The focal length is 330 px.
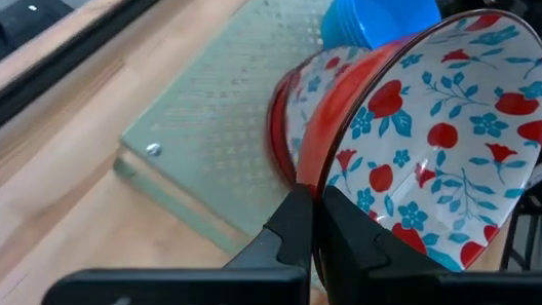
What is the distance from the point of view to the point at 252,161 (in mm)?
292

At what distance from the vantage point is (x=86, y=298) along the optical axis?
36mm

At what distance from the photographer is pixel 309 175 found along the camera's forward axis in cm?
10.5

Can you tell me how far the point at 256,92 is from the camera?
308 mm

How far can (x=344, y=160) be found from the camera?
14.7cm

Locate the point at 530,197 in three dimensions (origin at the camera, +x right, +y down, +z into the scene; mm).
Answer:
(681, 119, 832)

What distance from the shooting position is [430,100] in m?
0.156

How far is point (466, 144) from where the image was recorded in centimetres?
16.6

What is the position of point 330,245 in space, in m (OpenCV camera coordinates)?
(0.015, 0.024, 0.084)

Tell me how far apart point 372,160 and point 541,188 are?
89.8 centimetres

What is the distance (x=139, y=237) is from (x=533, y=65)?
1.202 ft

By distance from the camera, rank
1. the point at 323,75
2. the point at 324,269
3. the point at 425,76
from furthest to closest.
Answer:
1. the point at 323,75
2. the point at 425,76
3. the point at 324,269

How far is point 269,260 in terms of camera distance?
6.1 cm

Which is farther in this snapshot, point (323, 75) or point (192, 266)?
point (192, 266)

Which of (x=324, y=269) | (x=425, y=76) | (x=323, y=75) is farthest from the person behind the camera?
(x=323, y=75)

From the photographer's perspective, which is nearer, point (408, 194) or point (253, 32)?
point (408, 194)

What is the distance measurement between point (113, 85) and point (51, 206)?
0.465ft

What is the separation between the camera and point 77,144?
356 mm

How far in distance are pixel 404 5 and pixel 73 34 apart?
363mm

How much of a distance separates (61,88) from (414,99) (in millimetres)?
357

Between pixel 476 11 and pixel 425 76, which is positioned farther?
pixel 425 76

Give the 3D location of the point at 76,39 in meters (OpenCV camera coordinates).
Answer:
(-0.213, -0.124, 0.370)

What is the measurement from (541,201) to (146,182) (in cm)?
96.4
